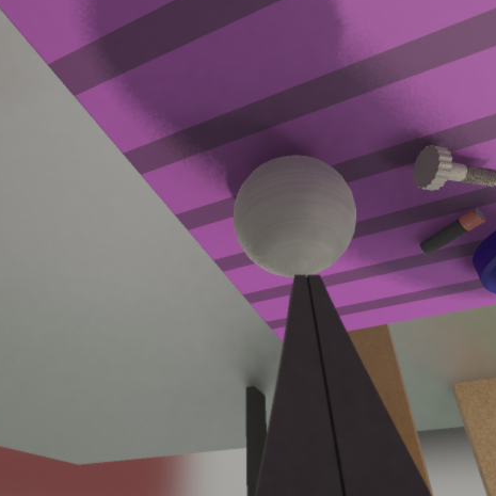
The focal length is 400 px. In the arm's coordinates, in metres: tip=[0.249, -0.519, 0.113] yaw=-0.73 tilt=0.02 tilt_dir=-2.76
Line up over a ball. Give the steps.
Ball: pixel (294, 216)
Spot straight below the gripper: (275, 51)
Offset right in the picture ≈ 0.011 m
Offset up in the picture ≈ -0.051 m
Picture right, in the arm's axes = (cos(yaw), sin(yaw)) = (cos(-0.73), sin(-0.73)) = (0.745, -0.667)
Picture up, in the arm's axes = (-sin(yaw), cos(yaw)) = (0.667, 0.745)
Move = offset right * picture right + offset up * picture up = 0.011 * (0.745, -0.667) + (-0.051) * (0.667, 0.745) = (-0.026, -0.045) m
Goal = tip + move = (0.249, -0.519) + (-0.026, -0.045) = (0.223, -0.564) m
Length of the move = sqrt((-0.026)^2 + (-0.045)^2) = 0.052 m
Lined up to begin with (within 0.02 m)? 0.052 >= 0.02, so no
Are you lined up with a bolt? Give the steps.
Bolt: pixel (442, 169)
Spot straight below the gripper: (275, 51)
Offset right in the picture ≈ 0.091 m
Offset up in the picture ≈ -0.050 m
Picture right, in the arm's axes = (cos(yaw), sin(yaw)) = (cos(-0.73), sin(-0.73)) = (0.745, -0.667)
Picture up, in the arm's axes = (-sin(yaw), cos(yaw)) = (0.667, 0.745)
Move = offset right * picture right + offset up * picture up = 0.091 * (0.745, -0.667) + (-0.050) * (0.667, 0.745) = (0.034, -0.098) m
Goal = tip + move = (0.249, -0.519) + (0.034, -0.098) = (0.283, -0.617) m
Length of the move = sqrt(0.034^2 + (-0.098)^2) = 0.104 m
Lined up (within 0.02 m)? 0.104 >= 0.02, so no
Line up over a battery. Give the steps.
Battery: pixel (452, 232)
Spot straight below the gripper: (275, 51)
Offset right in the picture ≈ 0.132 m
Offset up in the picture ≈ -0.116 m
Picture right, in the arm's axes = (cos(yaw), sin(yaw)) = (cos(-0.73), sin(-0.73)) = (0.745, -0.667)
Picture up, in the arm's axes = (-sin(yaw), cos(yaw)) = (0.667, 0.745)
Move = offset right * picture right + offset up * picture up = 0.132 * (0.745, -0.667) + (-0.116) * (0.667, 0.745) = (0.021, -0.174) m
Goal = tip + move = (0.249, -0.519) + (0.021, -0.174) = (0.270, -0.693) m
Length of the move = sqrt(0.021^2 + (-0.174)^2) = 0.175 m
Lined up to begin with (within 0.02 m)? 0.175 >= 0.02, so no
